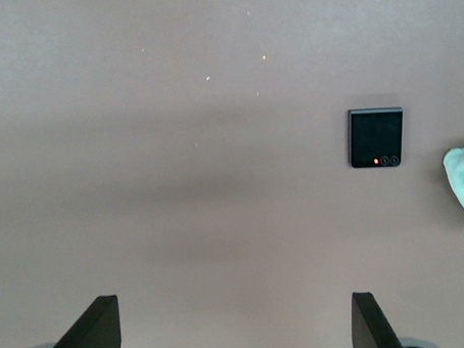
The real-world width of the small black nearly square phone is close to 7.2 centimetres.
